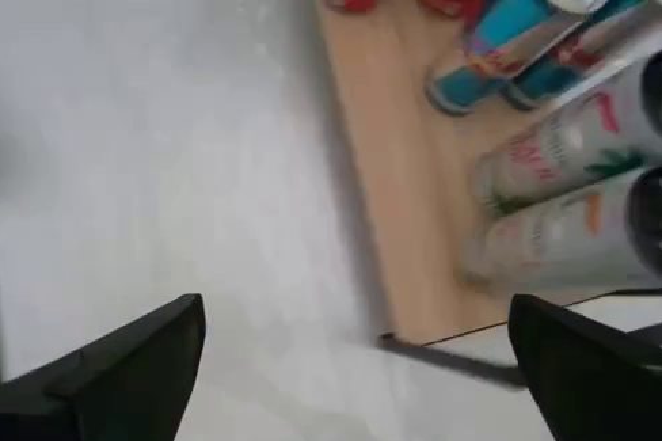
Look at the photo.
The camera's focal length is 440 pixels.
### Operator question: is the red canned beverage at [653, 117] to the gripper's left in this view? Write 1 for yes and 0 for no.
0

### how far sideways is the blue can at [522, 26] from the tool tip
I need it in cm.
right: 10.8

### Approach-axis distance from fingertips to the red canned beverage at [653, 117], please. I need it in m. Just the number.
0.117

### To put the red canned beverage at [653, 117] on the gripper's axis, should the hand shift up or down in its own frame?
up

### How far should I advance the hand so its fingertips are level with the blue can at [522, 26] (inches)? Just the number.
7.3

